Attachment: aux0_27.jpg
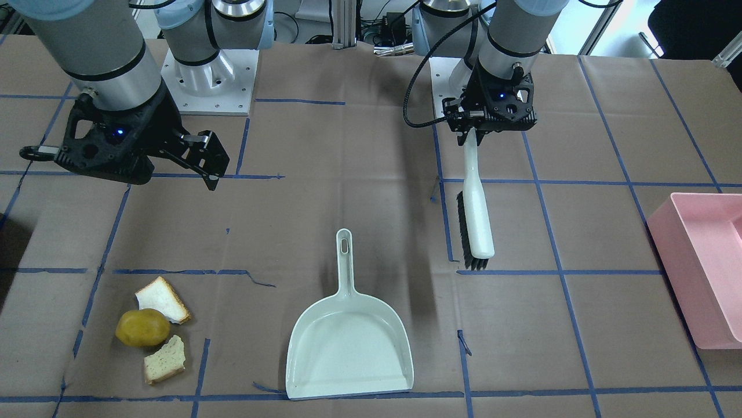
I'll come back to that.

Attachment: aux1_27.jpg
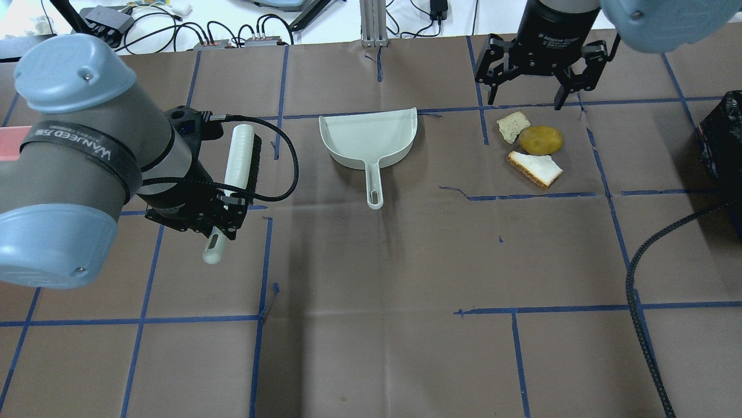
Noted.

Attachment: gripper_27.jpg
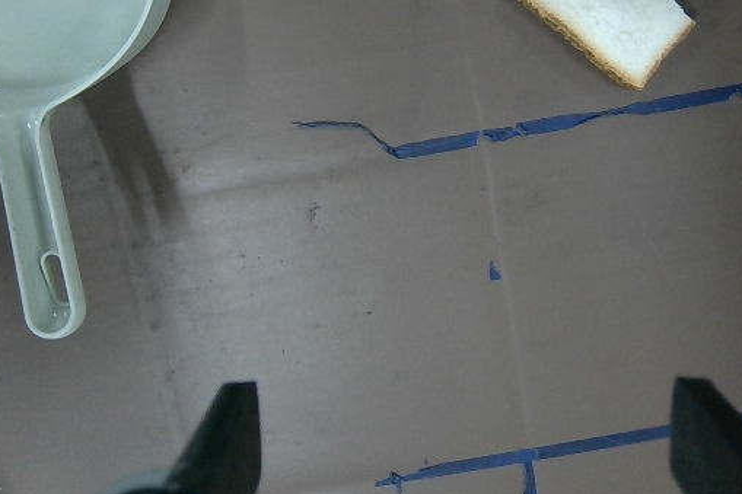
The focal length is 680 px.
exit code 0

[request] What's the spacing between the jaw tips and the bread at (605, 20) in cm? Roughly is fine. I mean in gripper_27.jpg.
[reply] 33 cm
